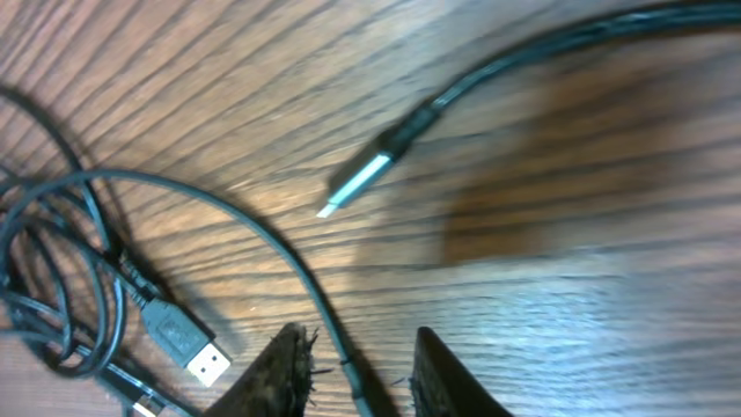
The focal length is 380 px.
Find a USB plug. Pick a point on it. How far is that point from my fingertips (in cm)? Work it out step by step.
Where the fingertips would meet: pixel (366, 344), depth ≈ 9.5 cm
USB plug: pixel (183, 339), depth ≈ 16.9 cm
Forward = object depth − fingertip depth = 16.9 − 9.5 = 7.4 cm
Right of the fingertips ≈ -8.3 cm
Down from the fingertips ≈ 2.5 cm
Distance = √(forward² + right² + down²) = √(7.4² + (-8.3)² + 2.5²) = 11.4 cm
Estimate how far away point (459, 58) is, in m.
0.091
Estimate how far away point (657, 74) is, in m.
0.078
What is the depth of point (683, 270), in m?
0.089
